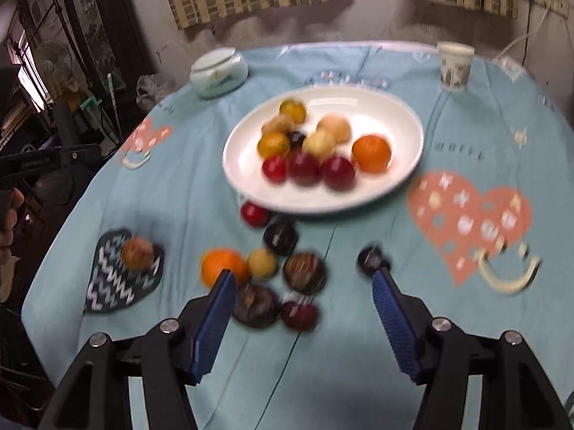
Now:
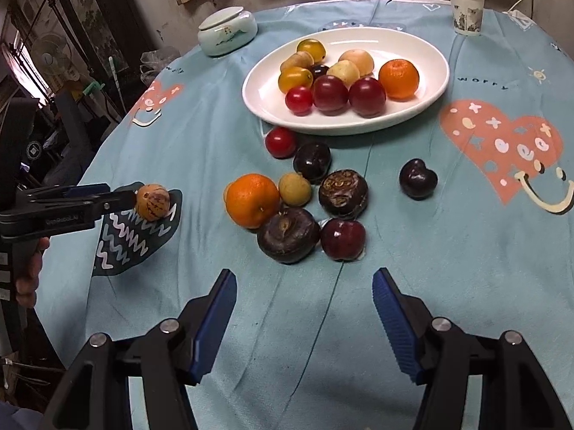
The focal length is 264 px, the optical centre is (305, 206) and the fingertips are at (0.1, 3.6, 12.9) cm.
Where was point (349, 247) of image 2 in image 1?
[302, 324]
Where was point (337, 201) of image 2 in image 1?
[296, 284]
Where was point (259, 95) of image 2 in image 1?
[238, 159]
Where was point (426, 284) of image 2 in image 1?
[370, 357]
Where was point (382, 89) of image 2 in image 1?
[351, 167]
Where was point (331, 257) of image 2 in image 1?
[289, 328]
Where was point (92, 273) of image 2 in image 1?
[83, 311]
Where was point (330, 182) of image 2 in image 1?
[291, 265]
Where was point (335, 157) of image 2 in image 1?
[301, 236]
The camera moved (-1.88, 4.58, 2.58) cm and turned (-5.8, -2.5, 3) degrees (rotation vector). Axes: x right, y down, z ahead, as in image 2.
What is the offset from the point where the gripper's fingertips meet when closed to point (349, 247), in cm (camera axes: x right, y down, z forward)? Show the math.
In image 1: (302, 324)
Lens distortion: too large to triangulate
Depth by eye ~ 17.8 cm
Right of the camera = (x - centre x) * depth / focal length = (349 - 305) * 17.8 / 264 = 3.0 cm
Down from the camera = (y - centre y) * depth / focal length = (247 - 206) * 17.8 / 264 = 2.8 cm
Offset = (right, down, depth) - fingertips = (3.0, 2.8, 17.8) - (0.1, 3.6, 12.9) = (2.9, -0.8, 4.9) cm
Between the fingers? no
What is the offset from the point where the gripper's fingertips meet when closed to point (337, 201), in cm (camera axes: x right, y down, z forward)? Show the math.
In image 1: (296, 284)
Lens distortion: small
Without the rotation = (296, 284) rotated by (5.8, 2.5, -3) degrees = (311, 256)
Parallax in y = 256 - 201 = 55 px
Pixels from centre = 256 - 206 = 50 px
Depth = (focal length * move down - pixels from centre * move ahead) / parallax = (264 * 4.58 - 50 * 2.58) / 55 = (1209.12 - 129) / 55 = 1080.12 / 55 = 19.6 cm
Right of the camera = (x - centre x) * depth / focal length = (337 - 305) * 19.6 / 264 = 2.4 cm
Down from the camera = (y - centre y) * depth / focal length = (201 - 206) * 19.6 / 264 = -0.4 cm
Offset = (right, down, depth) - fingertips = (2.4, -0.4, 19.6) - (0.1, 3.6, 12.9) = (2.3, -4.0, 6.7) cm
Between the fingers? no
